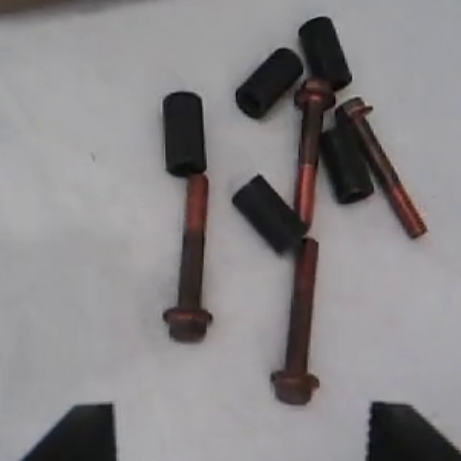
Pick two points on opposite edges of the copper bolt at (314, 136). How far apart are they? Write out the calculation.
Actual size ≈ 6.6 cm
Edges: (313, 219), (315, 78)
Apparent size = sqrt((315 - 313)^2 + (219 - 78)^2) = 141 px
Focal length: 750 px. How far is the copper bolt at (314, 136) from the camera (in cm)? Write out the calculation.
Depth = focal length * actual size / apparent size = 750 * 6.6 / 141 = 35.1 cm
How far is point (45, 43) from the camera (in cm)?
32.4
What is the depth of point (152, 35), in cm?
34.4
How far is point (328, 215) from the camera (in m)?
0.345
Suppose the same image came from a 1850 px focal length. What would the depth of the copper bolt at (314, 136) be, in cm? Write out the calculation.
Depth = focal length * actual size / apparent size = 1850 * 6.6 / 141 = 86.6 cm
